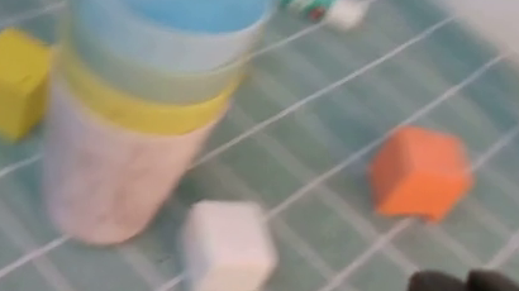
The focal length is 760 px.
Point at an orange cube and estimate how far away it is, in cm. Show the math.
Position in the image: (420, 173)
Opposite edges: (416, 214), (427, 129)
Size in pixels = √((427 − 416)² + (214 − 129)²) = 86 px
Physical size ≈ 4.9 cm
Distance from the camera = focal length × physical size ÷ size in pixels = 760 × 4.9 ÷ 86 = 43.3 cm
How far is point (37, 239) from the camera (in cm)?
36.0
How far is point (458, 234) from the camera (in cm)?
44.3
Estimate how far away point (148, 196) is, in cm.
34.6
